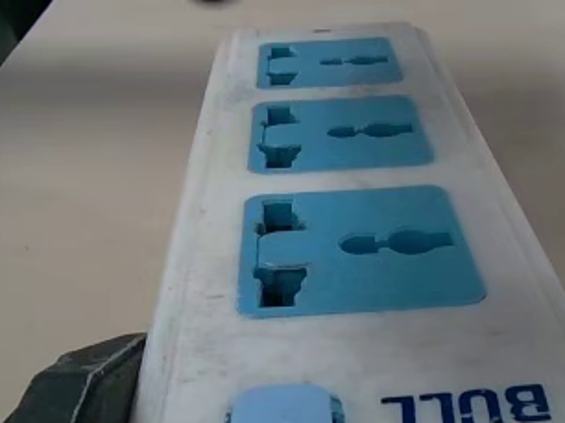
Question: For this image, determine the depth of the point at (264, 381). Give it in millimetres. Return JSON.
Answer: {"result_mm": 80}

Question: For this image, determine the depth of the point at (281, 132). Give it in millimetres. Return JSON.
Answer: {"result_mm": 138}

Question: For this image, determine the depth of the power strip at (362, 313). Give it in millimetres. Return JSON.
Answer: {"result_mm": 89}

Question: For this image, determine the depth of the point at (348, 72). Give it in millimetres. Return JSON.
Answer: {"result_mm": 164}

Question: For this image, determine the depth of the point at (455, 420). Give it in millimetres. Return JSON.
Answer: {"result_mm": 72}

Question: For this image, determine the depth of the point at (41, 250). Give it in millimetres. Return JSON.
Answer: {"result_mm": 183}

